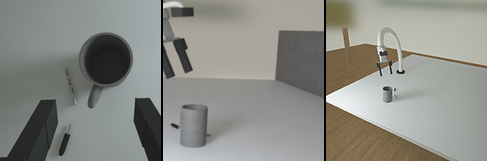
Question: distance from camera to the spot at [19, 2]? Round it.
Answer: 37 centimetres

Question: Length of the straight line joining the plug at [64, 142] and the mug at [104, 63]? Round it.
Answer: 16 centimetres

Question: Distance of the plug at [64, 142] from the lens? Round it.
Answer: 33 centimetres

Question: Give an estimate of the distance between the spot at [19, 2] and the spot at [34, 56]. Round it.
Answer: 11 centimetres

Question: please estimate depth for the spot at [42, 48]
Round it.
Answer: 35 centimetres

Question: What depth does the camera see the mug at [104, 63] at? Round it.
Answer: 32 centimetres

